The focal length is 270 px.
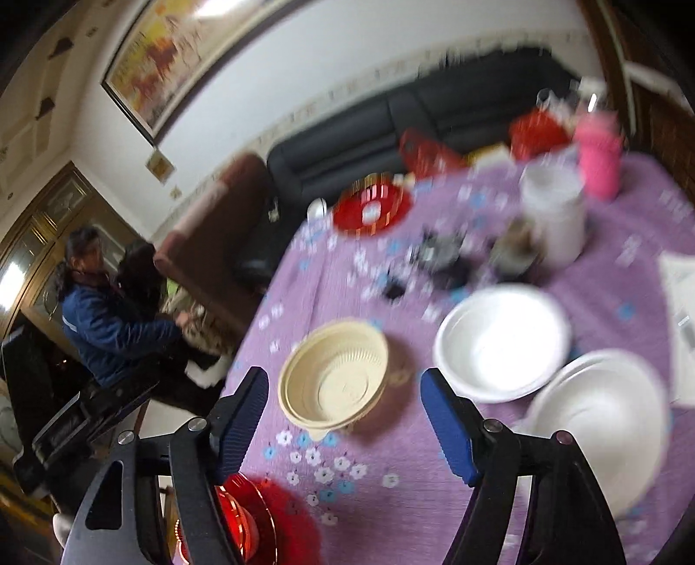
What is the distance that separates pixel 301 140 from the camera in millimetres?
1283

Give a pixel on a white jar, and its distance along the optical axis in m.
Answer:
(554, 217), 0.205 m

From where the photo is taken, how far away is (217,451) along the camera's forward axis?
0.066 m

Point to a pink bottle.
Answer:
[600,161]

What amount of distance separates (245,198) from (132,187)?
1775 millimetres

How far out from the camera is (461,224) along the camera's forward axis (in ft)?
1.227

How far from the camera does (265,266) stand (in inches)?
49.86

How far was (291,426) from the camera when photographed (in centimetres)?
32.8

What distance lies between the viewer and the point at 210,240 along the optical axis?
1.252 meters

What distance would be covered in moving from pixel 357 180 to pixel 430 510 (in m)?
1.339

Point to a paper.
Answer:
[680,291]

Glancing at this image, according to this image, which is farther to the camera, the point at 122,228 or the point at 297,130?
the point at 122,228

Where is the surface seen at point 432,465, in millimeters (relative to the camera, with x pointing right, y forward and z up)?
(88, 215, -163)

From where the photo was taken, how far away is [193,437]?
0.065 metres

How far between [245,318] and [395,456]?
1355 mm

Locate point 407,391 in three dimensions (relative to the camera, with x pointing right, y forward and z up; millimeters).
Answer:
(72, 278, -102)

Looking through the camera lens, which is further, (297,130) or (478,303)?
(297,130)

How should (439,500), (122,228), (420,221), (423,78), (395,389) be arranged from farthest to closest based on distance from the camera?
(122,228)
(423,78)
(420,221)
(395,389)
(439,500)

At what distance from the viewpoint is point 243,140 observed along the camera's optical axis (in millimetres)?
1510

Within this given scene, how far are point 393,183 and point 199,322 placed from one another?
153.6 cm
